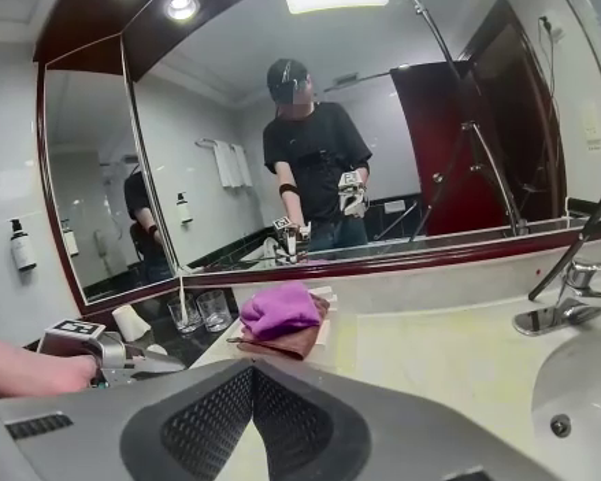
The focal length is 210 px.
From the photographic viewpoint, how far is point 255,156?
1901mm

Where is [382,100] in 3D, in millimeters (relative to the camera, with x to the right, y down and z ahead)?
(934, -1490, 2008)

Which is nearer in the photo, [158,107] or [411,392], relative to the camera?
[411,392]

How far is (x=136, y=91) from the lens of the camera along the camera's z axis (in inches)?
30.56

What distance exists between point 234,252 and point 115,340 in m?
1.342

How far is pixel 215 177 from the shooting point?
136.8 centimetres

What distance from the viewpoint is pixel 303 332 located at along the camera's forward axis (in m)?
0.324

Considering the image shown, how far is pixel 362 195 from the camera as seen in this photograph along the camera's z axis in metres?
0.825

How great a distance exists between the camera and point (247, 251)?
64.78 inches

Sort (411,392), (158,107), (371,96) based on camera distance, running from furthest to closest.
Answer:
1. (371,96)
2. (158,107)
3. (411,392)

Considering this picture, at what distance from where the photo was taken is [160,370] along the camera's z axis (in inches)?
7.85

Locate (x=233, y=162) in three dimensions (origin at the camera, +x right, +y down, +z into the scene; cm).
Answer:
(-51.4, -63.1, 152.8)

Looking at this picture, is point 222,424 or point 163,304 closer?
point 222,424

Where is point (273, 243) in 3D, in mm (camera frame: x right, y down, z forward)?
(-213, 21, 1616)

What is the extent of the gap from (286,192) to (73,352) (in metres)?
1.001

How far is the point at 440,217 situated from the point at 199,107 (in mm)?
1997

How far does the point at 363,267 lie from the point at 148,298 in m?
0.671

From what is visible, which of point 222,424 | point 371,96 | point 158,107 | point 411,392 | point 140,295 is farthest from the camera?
point 371,96

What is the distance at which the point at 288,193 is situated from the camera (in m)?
1.033

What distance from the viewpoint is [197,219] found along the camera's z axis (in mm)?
1138

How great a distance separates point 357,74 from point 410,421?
250.2 cm

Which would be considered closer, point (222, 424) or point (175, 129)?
point (222, 424)

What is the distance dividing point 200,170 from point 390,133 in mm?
1985
